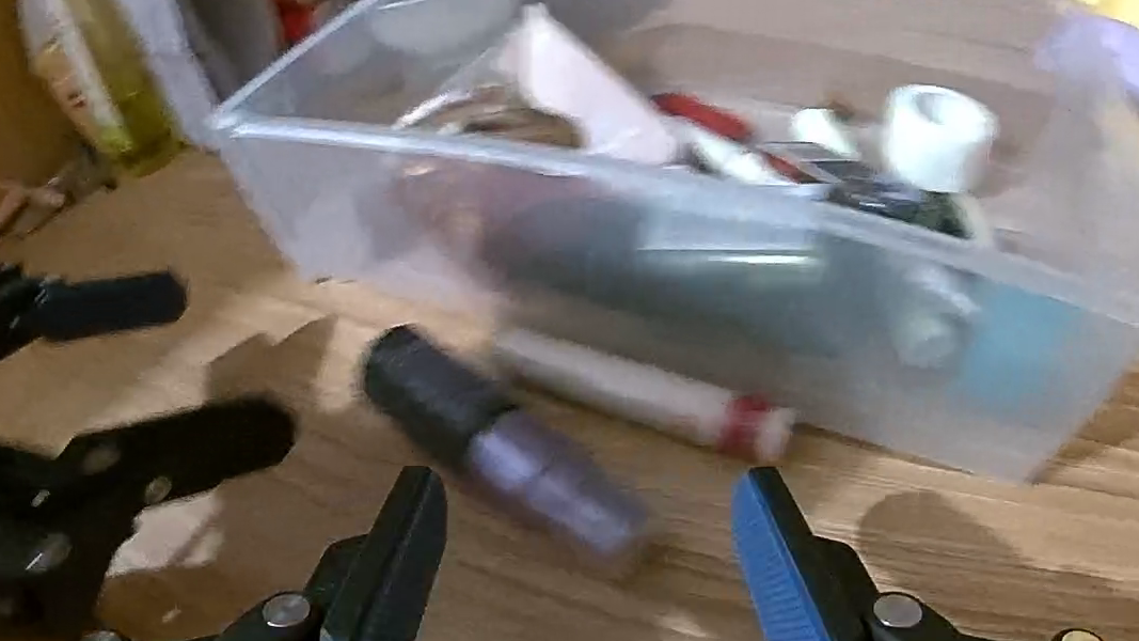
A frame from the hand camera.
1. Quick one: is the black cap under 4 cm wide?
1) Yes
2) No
1
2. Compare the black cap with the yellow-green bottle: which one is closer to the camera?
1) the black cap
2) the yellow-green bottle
1
